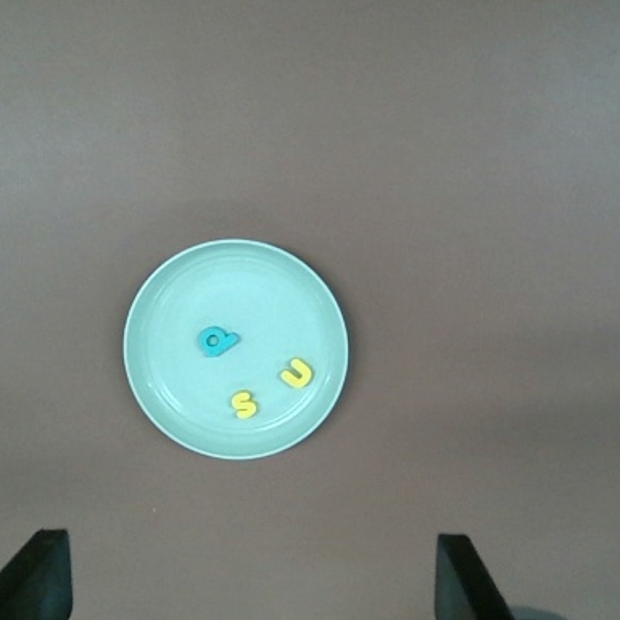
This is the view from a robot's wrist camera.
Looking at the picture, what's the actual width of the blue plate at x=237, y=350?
19.8 cm
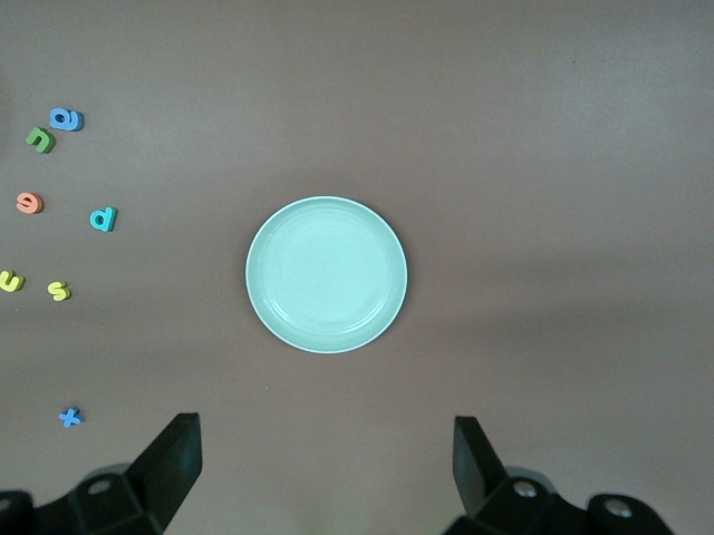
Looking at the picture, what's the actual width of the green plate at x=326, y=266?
19.8 cm
